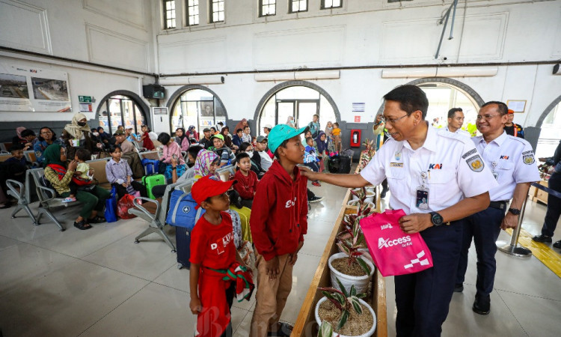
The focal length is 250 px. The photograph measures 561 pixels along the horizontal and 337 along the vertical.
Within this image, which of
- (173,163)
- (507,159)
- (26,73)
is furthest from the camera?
(26,73)

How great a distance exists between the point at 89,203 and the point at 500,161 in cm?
537

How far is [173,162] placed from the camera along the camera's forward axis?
5.07 metres

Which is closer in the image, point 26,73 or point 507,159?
point 507,159

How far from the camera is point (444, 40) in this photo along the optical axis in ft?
27.8

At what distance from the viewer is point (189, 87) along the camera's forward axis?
39.2 ft

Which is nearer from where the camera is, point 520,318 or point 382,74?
point 520,318

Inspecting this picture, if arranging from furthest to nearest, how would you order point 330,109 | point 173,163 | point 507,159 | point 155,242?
1. point 330,109
2. point 173,163
3. point 155,242
4. point 507,159

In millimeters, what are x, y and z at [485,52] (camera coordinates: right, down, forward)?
(6829, -3883, 8234)

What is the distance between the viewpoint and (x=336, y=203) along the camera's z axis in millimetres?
5273

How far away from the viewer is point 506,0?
7855mm

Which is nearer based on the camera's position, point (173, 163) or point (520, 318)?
point (520, 318)

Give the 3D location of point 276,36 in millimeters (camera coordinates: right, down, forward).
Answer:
(-171, -5473, 10227)

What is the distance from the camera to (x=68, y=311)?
2.29m

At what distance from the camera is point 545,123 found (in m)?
14.5

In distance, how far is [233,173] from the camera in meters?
4.12

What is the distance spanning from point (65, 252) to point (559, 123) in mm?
21815

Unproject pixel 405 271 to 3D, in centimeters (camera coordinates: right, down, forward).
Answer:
(65, 54, 129)

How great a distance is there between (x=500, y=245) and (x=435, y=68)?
7.18m

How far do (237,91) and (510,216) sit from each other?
10642mm

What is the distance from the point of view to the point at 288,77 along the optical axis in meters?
10.2

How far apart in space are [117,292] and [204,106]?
11549 mm

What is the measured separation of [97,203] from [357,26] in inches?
386
